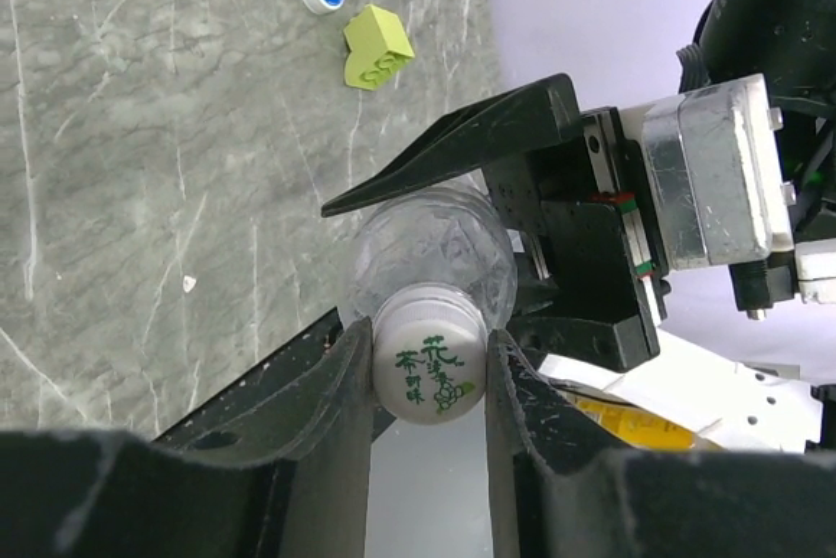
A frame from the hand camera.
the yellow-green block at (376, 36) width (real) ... 0.057 m.
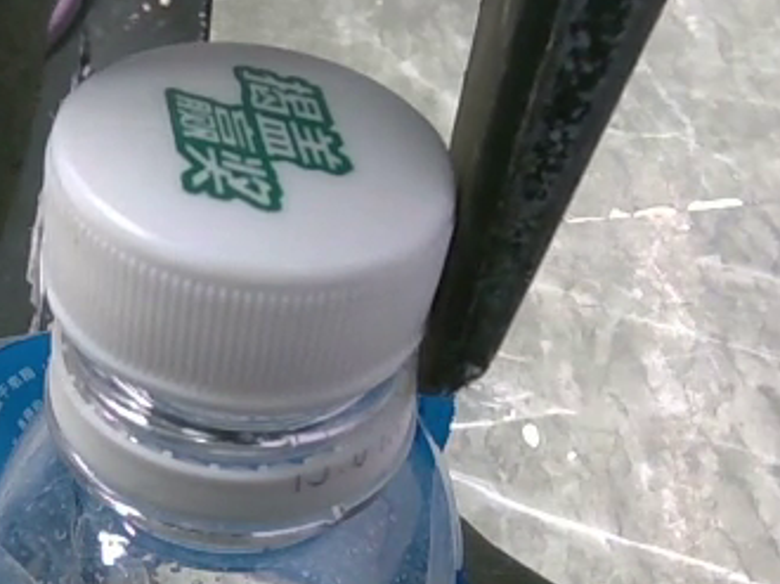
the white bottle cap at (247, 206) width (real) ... 0.027 m.
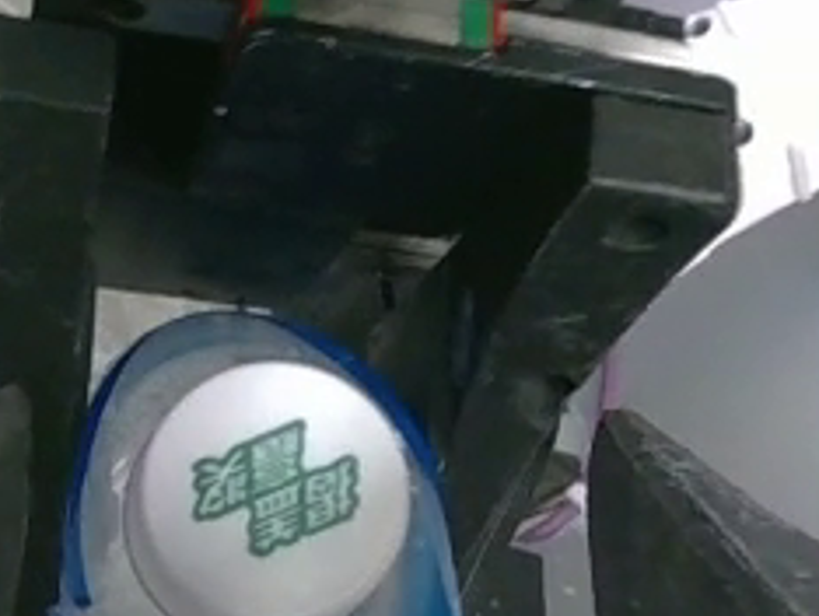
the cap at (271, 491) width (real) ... 0.031 m.
